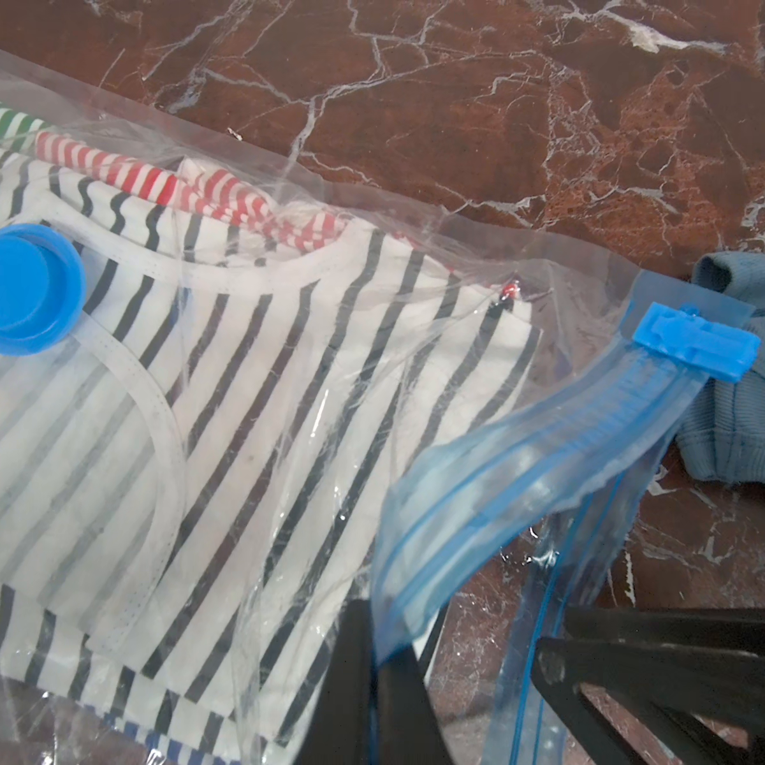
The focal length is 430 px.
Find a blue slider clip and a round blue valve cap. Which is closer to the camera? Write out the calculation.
Blue slider clip: pixel (720, 349), depth ≈ 13.8 cm
Round blue valve cap: pixel (23, 272), depth ≈ 17.0 cm
Depths: 13.8 < 17.0
Closer to the camera: blue slider clip
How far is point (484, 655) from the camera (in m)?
0.187
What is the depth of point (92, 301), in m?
0.186
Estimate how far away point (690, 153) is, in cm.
26.3
